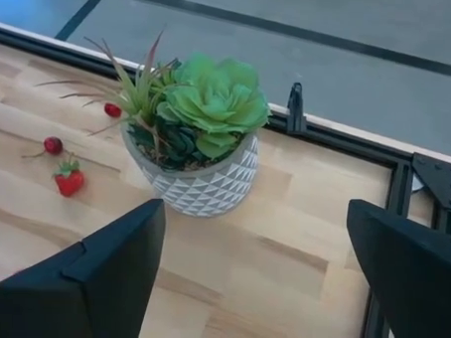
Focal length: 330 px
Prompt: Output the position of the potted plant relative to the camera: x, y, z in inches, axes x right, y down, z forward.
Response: (-1.4, -1.8, 10.8)

